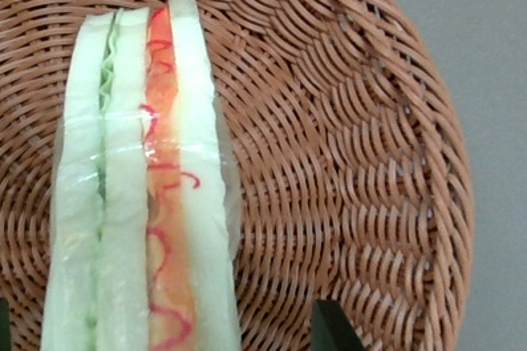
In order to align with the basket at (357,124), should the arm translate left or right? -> right
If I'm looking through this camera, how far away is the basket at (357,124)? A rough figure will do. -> 0.22 m
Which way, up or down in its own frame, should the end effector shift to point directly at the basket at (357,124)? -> up
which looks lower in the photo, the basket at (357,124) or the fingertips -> the fingertips
